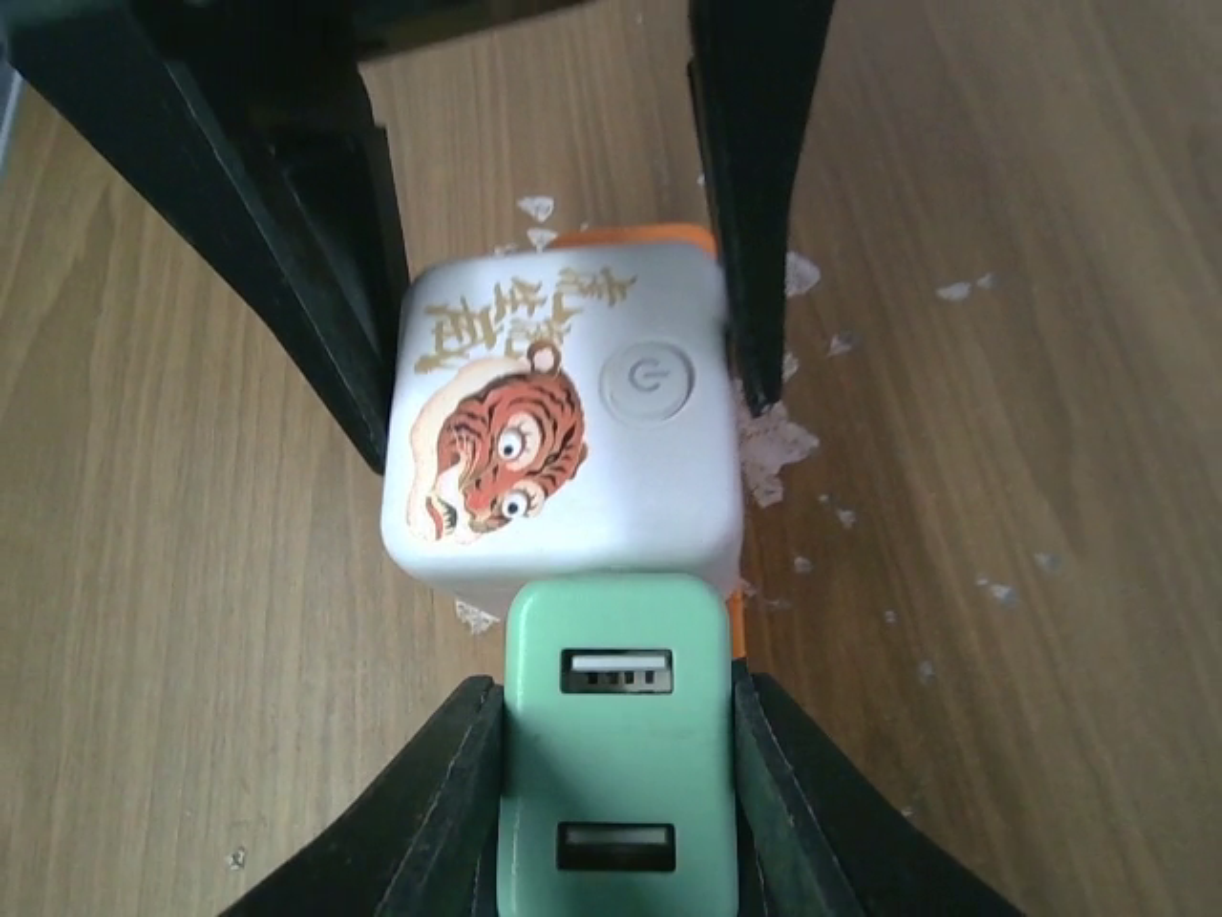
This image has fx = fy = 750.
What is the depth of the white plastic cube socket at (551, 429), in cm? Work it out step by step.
True size ≈ 5.5 cm
Endpoints: (389, 441), (734, 417)
Size in the image = √((734 − 389)² + (441 − 417)²) = 346 px
Depth = focal length × true size ÷ size in the image = 750 × 5.5 ÷ 346 = 11.9 cm
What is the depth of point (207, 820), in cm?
18.5
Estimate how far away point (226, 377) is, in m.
0.23
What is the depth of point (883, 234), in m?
0.23
